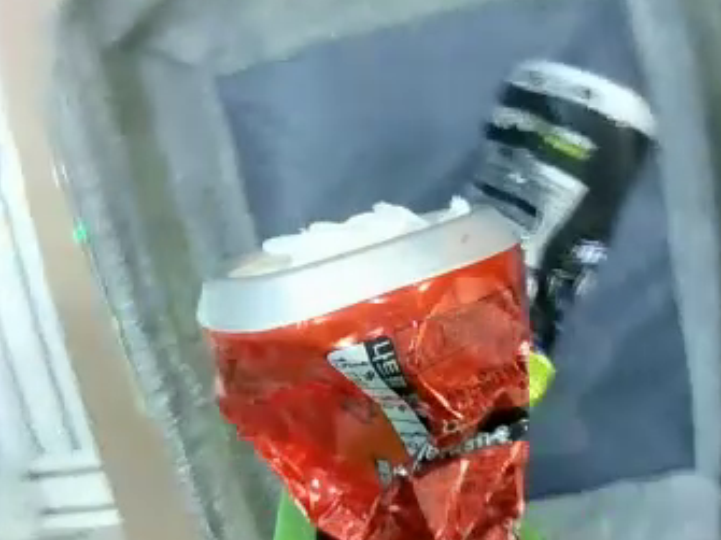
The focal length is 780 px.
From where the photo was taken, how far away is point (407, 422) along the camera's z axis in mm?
114

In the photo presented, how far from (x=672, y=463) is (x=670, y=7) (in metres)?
0.189

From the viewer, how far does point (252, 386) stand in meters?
0.116

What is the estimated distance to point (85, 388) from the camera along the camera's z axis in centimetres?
33.8

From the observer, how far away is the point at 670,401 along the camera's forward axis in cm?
30.7

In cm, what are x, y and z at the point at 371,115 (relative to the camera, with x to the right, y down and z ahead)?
(0.4, -6.0, 29.6)

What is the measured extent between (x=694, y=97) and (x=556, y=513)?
7.21 inches

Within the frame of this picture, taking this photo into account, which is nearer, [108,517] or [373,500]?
[373,500]

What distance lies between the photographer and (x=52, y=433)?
0.494 meters

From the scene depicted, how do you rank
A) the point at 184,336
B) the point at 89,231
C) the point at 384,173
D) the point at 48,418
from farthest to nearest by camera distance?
the point at 48,418
the point at 384,173
the point at 184,336
the point at 89,231

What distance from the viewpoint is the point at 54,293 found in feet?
1.077

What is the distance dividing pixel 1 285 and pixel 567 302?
0.369m

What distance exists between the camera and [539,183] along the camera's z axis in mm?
250

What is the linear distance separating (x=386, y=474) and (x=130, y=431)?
25.3 cm

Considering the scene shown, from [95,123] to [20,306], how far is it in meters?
0.282

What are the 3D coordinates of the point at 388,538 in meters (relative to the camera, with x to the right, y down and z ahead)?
(0.004, 0.042, 0.117)

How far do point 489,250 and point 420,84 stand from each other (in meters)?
0.190

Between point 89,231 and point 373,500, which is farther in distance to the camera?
point 89,231

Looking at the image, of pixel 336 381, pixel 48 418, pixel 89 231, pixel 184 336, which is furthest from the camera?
pixel 48 418

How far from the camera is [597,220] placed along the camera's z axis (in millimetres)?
248

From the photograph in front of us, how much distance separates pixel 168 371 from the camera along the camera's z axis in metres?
0.254

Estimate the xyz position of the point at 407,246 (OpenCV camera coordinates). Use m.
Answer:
(0.007, -0.003, 0.113)
